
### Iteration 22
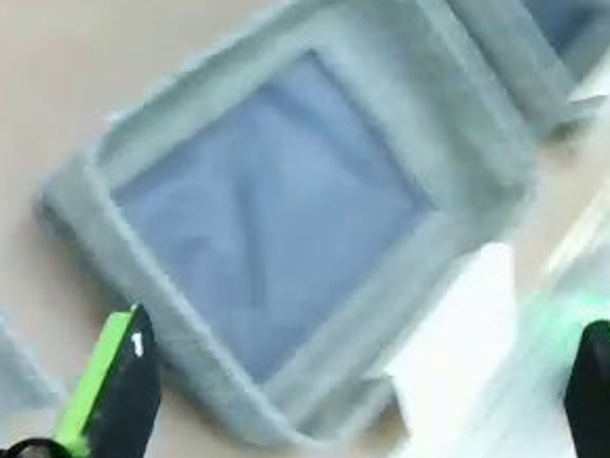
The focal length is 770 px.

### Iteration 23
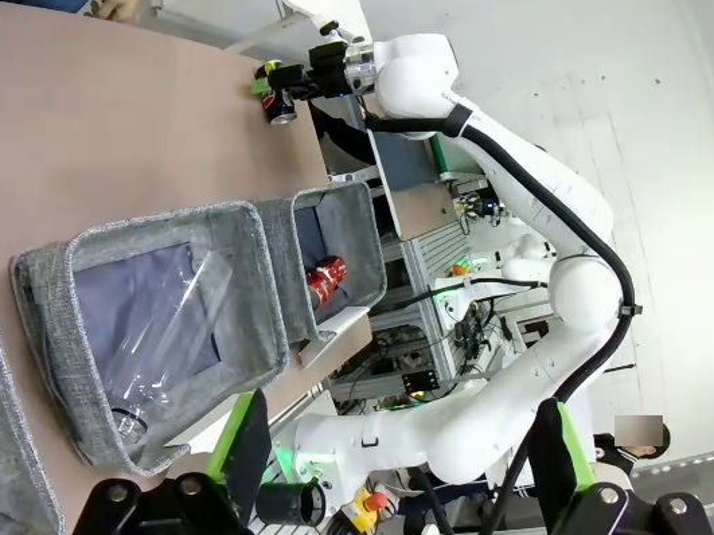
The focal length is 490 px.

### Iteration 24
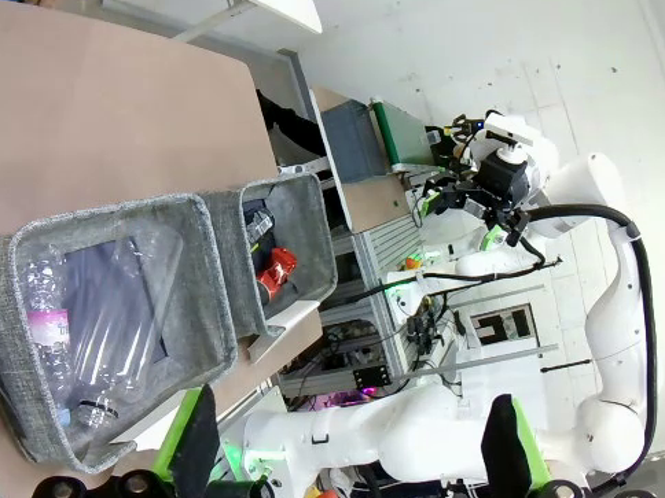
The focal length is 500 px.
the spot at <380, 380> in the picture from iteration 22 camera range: 47.5 centimeters
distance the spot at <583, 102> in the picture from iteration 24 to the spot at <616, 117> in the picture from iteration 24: 24.8 centimeters
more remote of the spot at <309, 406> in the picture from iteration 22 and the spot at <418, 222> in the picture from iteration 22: The spot at <418, 222> in the picture from iteration 22
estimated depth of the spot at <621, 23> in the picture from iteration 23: 268.1 centimeters
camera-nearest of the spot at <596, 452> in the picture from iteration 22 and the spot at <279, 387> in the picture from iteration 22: The spot at <596, 452> in the picture from iteration 22
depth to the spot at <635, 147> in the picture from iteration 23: 284.1 centimeters
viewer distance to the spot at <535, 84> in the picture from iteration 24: 301.1 centimeters
